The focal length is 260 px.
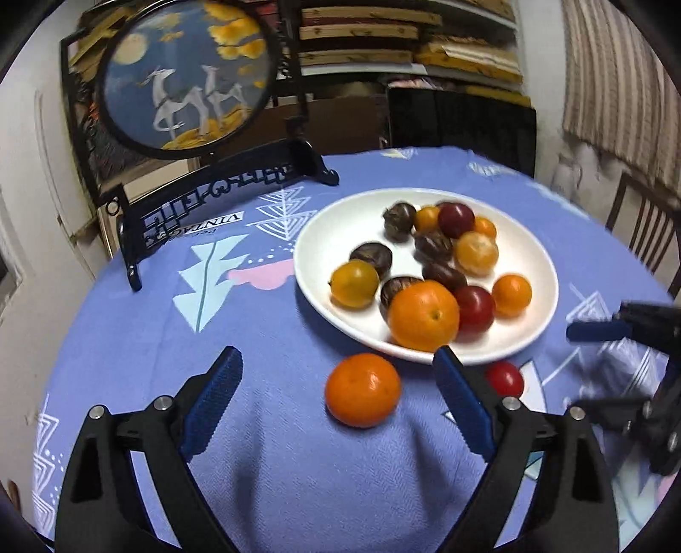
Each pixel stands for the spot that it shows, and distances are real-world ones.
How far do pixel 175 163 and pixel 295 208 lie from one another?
3.028 feet

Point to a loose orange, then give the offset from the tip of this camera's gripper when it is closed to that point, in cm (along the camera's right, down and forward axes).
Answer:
(363, 389), offset (1.5, 2.5, 0.2)

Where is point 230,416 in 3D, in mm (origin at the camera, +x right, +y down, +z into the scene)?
(-74, 95, 154)

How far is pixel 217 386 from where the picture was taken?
0.09m

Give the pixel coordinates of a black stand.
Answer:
(187, 77)

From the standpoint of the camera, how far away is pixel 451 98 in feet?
3.03

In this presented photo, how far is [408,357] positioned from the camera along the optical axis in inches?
5.64

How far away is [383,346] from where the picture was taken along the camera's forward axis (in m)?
0.15

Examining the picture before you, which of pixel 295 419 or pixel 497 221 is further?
pixel 497 221

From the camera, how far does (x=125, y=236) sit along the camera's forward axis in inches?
10.89

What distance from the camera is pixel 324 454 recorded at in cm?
13.2

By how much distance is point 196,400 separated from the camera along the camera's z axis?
0.07 meters

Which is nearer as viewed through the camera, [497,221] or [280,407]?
[280,407]

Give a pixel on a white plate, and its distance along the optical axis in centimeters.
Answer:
(324, 238), 26.9 centimeters

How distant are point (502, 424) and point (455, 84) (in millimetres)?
1576

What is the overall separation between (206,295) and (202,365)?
0.09m

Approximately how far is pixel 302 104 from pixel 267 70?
10.1cm

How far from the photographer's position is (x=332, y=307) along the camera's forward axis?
19.8 centimetres

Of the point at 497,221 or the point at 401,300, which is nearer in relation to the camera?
the point at 401,300

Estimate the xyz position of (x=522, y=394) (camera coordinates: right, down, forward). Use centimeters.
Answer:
(12.1, 7.5, 12.7)
